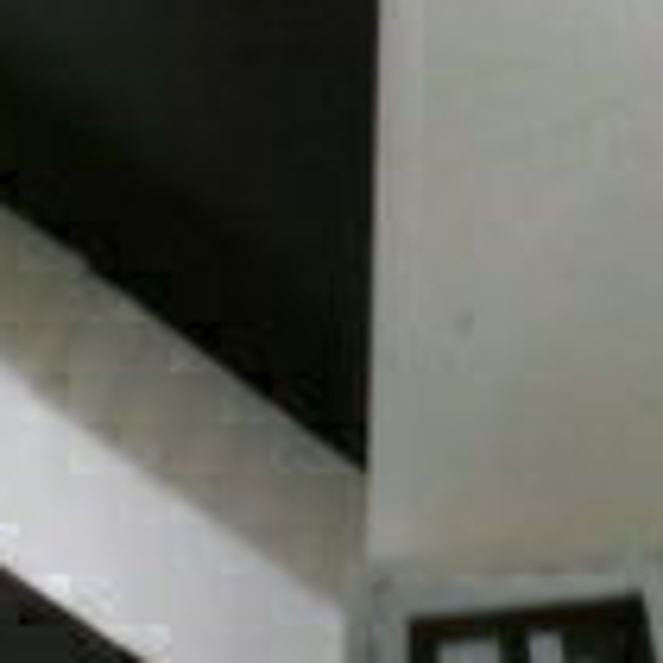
distance from camera to the surface at <356, 41> = 7.2 inches
estimated depth of the surface at <167, 205> = 7.7 inches
estimated depth of the surface at <533, 533> = 3.5 inches
camera depth of the surface at <173, 91> = 7.5 inches
closer to camera (the surface at <306, 167> vs the surface at <596, 280>) = The surface at <596, 280>
the surface at <659, 596> depth (from camera) = 3.0 inches
dist the surface at <167, 205> to the surface at <306, 167> = 1.0 inches
